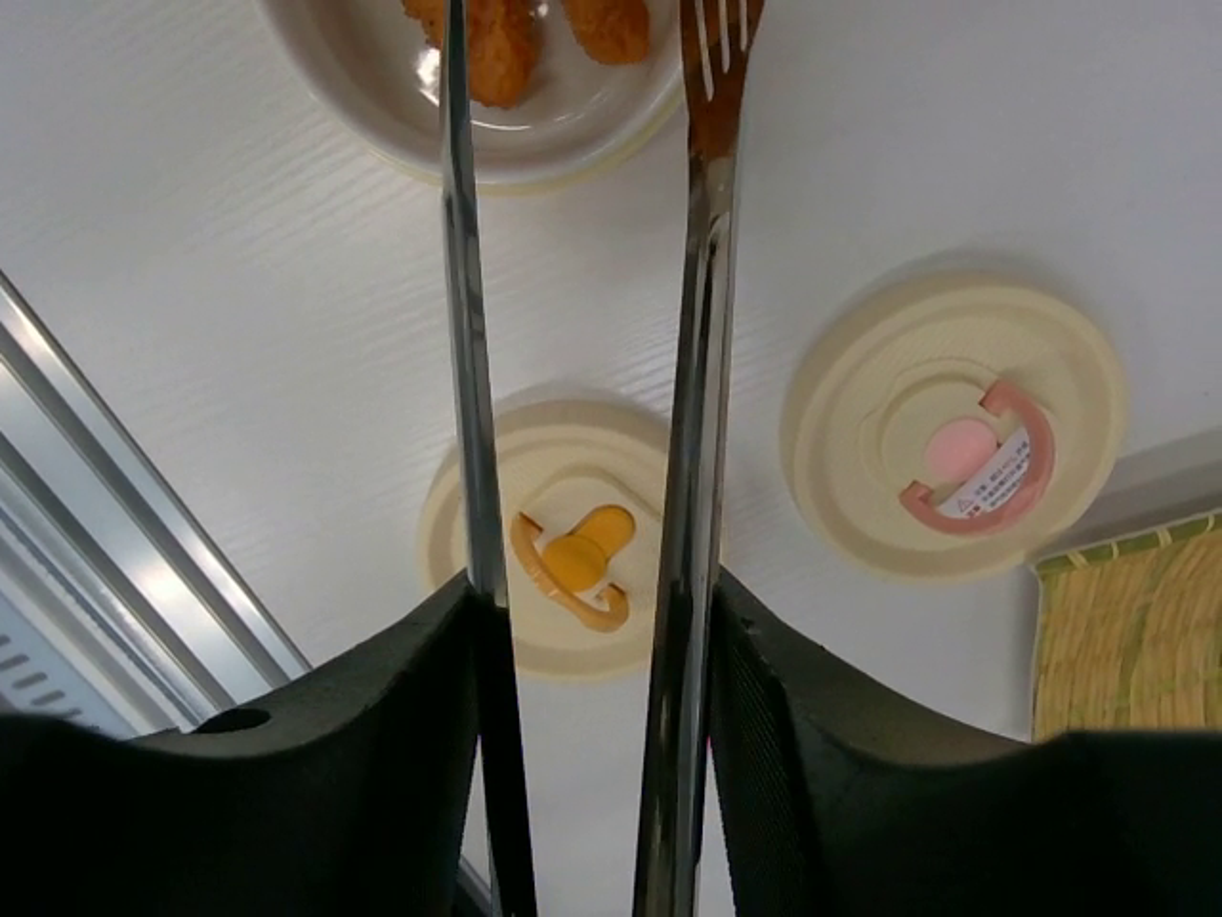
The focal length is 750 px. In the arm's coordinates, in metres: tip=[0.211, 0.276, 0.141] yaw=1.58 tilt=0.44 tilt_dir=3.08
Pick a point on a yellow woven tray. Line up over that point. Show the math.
Yellow woven tray: pixel (1137, 633)
Spot straight below the gripper: (585, 371)
Offset right in the image: about 0.218 m
Offset up in the image: about -0.101 m
Image right, in the arm's axes = (cos(yaw), sin(yaw)) = (cos(1.58), sin(1.58)) = (-0.009, 1.000)
Image up, in the arm's axes = (-sin(yaw), cos(yaw)) = (-1.000, -0.009)
Move = offset right * image right + offset up * image up = 0.218 * (-0.009, 1.000) + (-0.101) * (-1.000, -0.009) = (0.099, 0.219) m
New position = tip + move = (0.211, 0.276) + (0.099, 0.219) = (0.310, 0.495) m
Length of the move = sqrt(0.099^2 + 0.219^2) = 0.240 m
Lined up before moving (within 0.02 m)? 0.240 >= 0.02, so no
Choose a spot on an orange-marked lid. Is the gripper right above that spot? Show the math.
Orange-marked lid: pixel (575, 554)
Spot straight below the gripper: (585, 371)
Offset right in the image: about -0.005 m
Offset up in the image: about -0.065 m
Image right, in the arm's axes = (cos(yaw), sin(yaw)) = (cos(1.58), sin(1.58)) = (-0.009, 1.000)
Image up, in the arm's axes = (-sin(yaw), cos(yaw)) = (-1.000, -0.009)
Move = offset right * image right + offset up * image up = -0.005 * (-0.009, 1.000) + (-0.065) * (-1.000, -0.009) = (0.065, -0.004) m
New position = tip + move = (0.211, 0.276) + (0.065, -0.004) = (0.276, 0.272) m
Length of the move = sqrt(0.065^2 + (-0.004)^2) = 0.065 m
Lined up (within 0.02 m)? 0.065 >= 0.02, so no
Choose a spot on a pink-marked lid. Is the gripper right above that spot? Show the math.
Pink-marked lid: pixel (955, 449)
Spot straight below the gripper: (585, 371)
Offset right in the image: about 0.128 m
Offset up in the image: about -0.021 m
Image right, in the arm's axes = (cos(yaw), sin(yaw)) = (cos(1.58), sin(1.58)) = (-0.009, 1.000)
Image up, in the arm's axes = (-sin(yaw), cos(yaw)) = (-1.000, -0.009)
Move = offset right * image right + offset up * image up = 0.128 * (-0.009, 1.000) + (-0.021) * (-1.000, -0.009) = (0.020, 0.128) m
New position = tip + move = (0.211, 0.276) + (0.020, 0.128) = (0.231, 0.404) m
Length of the move = sqrt(0.020^2 + 0.128^2) = 0.130 m
Lined up (within 0.02 m)? 0.130 >= 0.02, so no
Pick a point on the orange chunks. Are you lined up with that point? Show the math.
Orange chunks: pixel (506, 39)
Spot straight below the gripper: (585, 371)
Offset right in the image: about -0.022 m
Offset up in the image: about 0.101 m
Image right, in the arm's axes = (cos(yaw), sin(yaw)) = (cos(1.58), sin(1.58)) = (-0.009, 1.000)
Image up, in the arm's axes = (-sin(yaw), cos(yaw)) = (-1.000, -0.009)
Move = offset right * image right + offset up * image up = -0.022 * (-0.009, 1.000) + 0.101 * (-1.000, -0.009) = (-0.101, -0.023) m
New position = tip + move = (0.211, 0.276) + (-0.101, -0.023) = (0.110, 0.253) m
Length of the move = sqrt((-0.101)^2 + (-0.023)^2) = 0.104 m
Lined up (within 0.02 m)? 0.104 >= 0.02, so no
